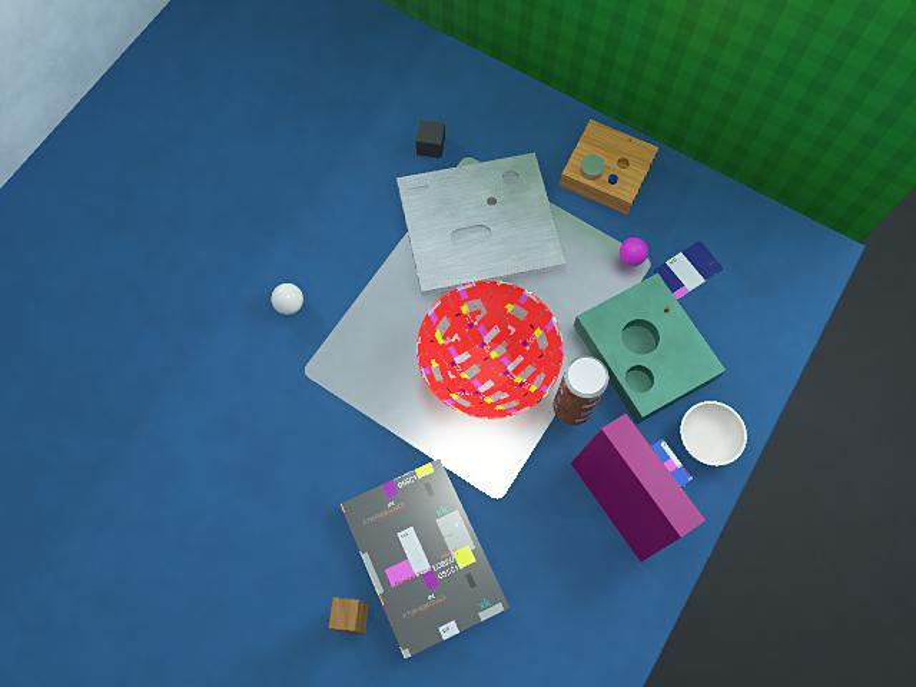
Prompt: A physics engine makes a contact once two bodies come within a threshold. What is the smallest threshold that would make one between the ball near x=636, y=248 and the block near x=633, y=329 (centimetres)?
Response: 3

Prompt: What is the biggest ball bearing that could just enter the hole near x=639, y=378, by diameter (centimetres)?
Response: 4

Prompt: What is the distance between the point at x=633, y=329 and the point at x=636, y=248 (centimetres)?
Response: 11

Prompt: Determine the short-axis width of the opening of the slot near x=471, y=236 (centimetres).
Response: 3

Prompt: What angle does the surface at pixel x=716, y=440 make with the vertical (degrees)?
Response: 90

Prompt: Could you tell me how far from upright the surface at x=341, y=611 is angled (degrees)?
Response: 90

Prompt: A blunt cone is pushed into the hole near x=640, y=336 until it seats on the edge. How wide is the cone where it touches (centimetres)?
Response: 5

